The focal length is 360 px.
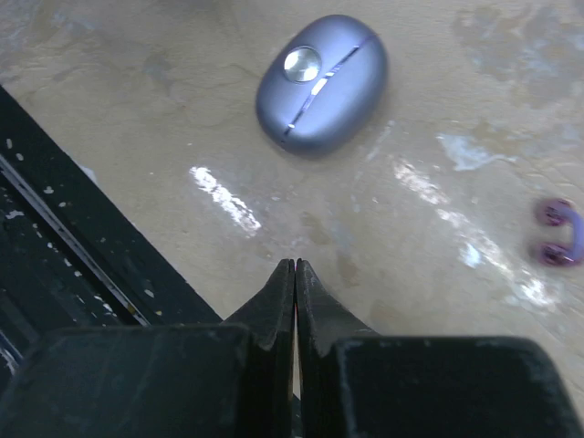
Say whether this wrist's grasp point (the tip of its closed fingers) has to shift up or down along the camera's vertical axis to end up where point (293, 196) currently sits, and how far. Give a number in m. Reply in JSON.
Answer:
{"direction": "up", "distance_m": 0.032}

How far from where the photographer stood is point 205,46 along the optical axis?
18.6 centimetres

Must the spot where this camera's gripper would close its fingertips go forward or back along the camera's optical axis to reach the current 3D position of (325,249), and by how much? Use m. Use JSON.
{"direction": "forward", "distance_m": 0.026}

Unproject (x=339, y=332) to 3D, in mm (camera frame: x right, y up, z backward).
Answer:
(9, -23, -77)

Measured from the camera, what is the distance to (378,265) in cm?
17.1

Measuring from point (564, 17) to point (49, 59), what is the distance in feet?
0.863

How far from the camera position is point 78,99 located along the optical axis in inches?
7.84

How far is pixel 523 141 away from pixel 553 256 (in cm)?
5.2

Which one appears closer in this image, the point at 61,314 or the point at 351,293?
the point at 351,293

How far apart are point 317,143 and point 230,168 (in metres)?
0.053

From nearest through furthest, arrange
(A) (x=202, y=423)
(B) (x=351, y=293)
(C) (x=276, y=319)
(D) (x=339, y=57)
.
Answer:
(A) (x=202, y=423), (C) (x=276, y=319), (D) (x=339, y=57), (B) (x=351, y=293)

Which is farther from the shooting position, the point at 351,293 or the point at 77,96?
the point at 77,96

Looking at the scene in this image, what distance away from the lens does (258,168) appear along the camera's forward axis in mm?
181

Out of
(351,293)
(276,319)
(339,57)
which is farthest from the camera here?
(351,293)

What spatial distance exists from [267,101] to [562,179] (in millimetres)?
134

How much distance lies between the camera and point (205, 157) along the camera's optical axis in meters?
0.186

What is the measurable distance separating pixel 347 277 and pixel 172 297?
0.303 feet

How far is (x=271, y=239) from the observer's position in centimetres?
18.0

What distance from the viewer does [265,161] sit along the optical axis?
0.591 feet

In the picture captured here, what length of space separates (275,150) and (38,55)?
0.152 m

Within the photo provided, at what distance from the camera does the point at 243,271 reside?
0.599 ft

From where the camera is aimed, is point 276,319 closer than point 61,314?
Yes

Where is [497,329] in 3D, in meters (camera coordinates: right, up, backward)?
(0.090, -0.048, -0.162)

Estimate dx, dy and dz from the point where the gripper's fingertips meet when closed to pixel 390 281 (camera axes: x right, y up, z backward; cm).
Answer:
(4.4, -0.9, -2.1)

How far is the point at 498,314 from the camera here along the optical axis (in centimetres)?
16.1

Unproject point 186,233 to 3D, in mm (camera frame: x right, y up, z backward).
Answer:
(-59, -4, -188)

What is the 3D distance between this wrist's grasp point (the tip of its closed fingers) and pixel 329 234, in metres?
0.033
